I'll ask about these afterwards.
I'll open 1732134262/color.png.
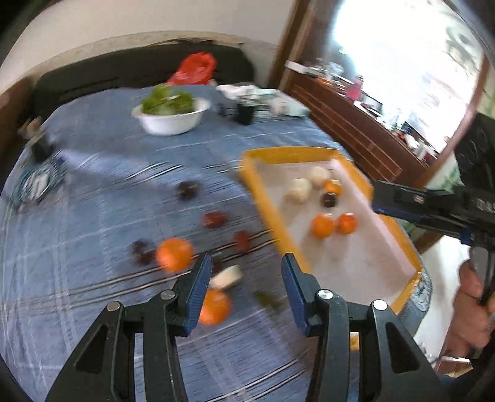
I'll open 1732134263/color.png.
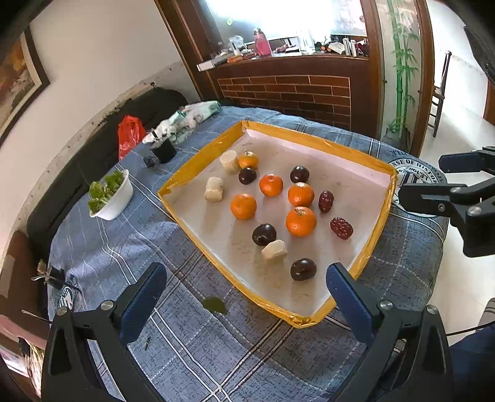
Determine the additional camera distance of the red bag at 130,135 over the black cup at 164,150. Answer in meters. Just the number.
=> 0.490
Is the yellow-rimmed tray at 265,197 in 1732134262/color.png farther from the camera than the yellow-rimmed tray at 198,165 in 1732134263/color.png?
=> No
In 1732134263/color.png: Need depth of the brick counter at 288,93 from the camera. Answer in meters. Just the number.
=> 0.889
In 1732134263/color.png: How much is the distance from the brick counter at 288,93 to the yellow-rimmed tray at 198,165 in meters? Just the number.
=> 0.828
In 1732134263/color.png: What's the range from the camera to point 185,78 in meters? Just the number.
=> 1.495
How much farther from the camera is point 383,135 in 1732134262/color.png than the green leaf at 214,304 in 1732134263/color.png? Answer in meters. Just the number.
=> 0.525
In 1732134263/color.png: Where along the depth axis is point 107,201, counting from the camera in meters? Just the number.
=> 0.368
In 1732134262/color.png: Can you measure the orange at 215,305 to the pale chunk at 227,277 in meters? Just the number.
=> 0.033
